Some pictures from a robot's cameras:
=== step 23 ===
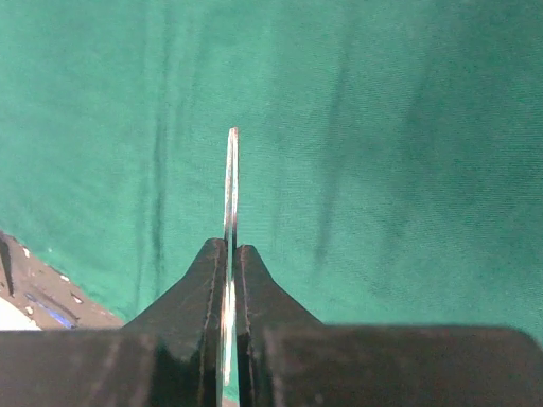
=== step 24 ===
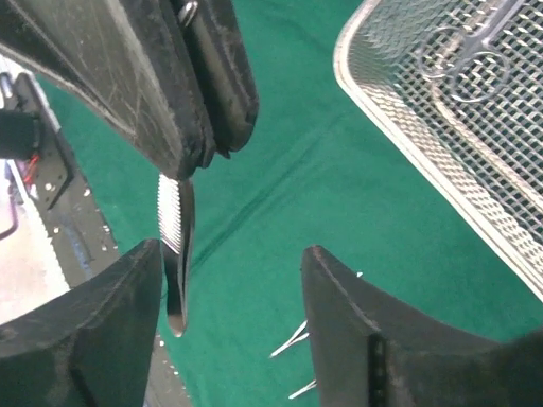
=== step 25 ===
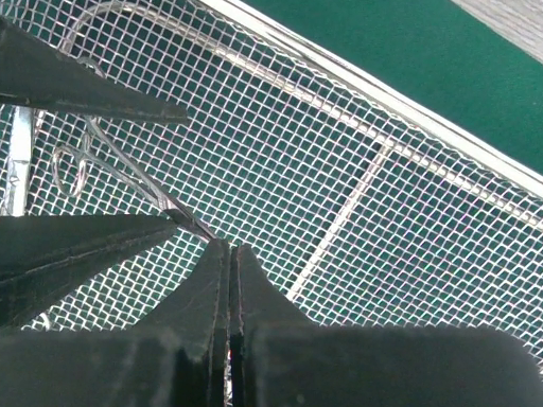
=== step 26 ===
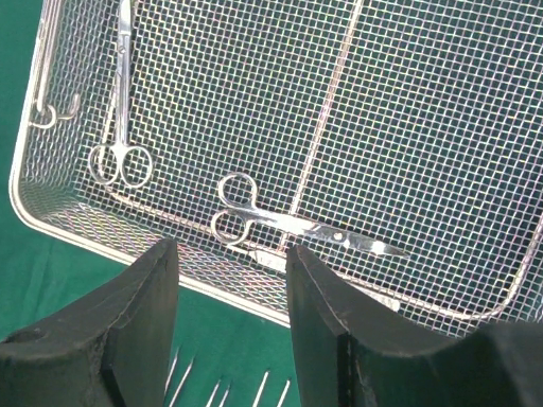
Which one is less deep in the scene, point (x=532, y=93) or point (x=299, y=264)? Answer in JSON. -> {"value": "point (x=299, y=264)"}
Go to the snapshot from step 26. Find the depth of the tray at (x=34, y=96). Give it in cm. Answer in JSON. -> {"value_cm": 27.8}
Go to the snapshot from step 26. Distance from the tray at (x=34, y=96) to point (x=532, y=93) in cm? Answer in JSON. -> {"value_cm": 31.0}
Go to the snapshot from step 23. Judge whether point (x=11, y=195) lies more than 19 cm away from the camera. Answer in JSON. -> {"value": true}
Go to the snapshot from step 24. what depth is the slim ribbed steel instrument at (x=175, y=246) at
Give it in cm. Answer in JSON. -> {"value_cm": 10.6}
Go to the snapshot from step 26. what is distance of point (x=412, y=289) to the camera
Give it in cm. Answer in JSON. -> {"value_cm": 31.9}
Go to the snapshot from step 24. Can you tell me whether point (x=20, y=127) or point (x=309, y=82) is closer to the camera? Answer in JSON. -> {"value": "point (x=309, y=82)"}
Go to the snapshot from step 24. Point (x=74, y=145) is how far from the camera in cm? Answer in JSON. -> {"value_cm": 52.3}
